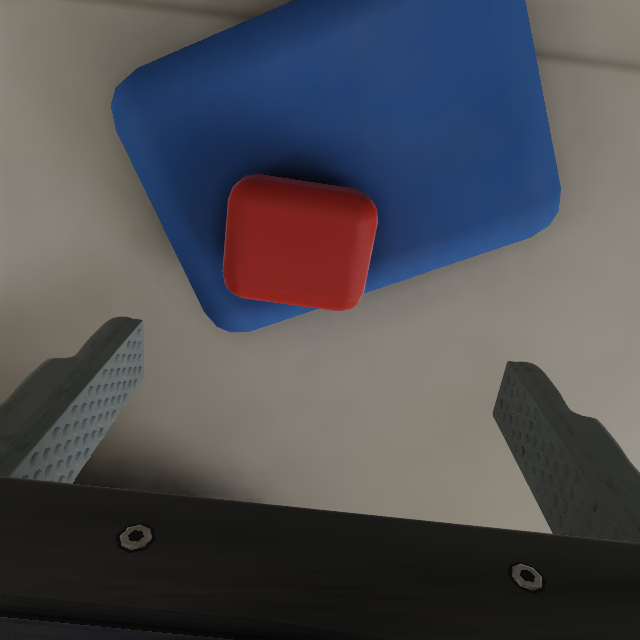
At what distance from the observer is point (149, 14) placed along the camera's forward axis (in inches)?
9.97

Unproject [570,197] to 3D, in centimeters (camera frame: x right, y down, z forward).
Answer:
(13.5, -6.6, 28.2)

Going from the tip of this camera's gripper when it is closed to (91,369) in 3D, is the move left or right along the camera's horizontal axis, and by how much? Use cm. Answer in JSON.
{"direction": "left", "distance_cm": 5.7}

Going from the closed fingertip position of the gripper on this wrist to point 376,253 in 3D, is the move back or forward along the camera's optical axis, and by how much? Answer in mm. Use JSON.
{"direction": "forward", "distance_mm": 72}

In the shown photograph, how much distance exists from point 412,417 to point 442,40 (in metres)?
0.22

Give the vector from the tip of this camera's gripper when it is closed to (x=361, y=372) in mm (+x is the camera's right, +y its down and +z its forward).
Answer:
(25, 18, 163)

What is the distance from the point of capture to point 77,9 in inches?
9.96

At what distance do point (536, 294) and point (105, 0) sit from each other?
27.2 centimetres

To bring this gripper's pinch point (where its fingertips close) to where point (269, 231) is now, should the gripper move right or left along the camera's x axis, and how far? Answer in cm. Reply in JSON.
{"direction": "left", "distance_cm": 2.0}

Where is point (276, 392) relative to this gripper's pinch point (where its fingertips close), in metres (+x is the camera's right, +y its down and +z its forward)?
(-0.029, 0.031, 0.170)

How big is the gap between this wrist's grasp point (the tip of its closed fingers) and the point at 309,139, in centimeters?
10.5

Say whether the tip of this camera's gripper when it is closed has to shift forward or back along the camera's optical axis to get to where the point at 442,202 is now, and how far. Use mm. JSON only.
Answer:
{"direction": "forward", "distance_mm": 62}

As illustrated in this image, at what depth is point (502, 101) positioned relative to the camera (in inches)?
8.25

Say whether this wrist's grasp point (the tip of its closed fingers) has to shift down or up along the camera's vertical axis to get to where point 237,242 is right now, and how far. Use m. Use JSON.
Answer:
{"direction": "up", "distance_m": 0.045}

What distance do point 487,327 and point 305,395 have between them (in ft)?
0.39

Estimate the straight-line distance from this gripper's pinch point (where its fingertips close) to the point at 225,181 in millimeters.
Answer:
105

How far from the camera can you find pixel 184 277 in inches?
11.99

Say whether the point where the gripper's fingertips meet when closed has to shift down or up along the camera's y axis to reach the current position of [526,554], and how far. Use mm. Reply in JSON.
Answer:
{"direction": "down", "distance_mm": 17}

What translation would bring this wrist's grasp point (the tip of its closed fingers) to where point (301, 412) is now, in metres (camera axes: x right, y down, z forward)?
(-0.013, 0.045, 0.175)

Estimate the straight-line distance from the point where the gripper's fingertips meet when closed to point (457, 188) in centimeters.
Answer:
10.9
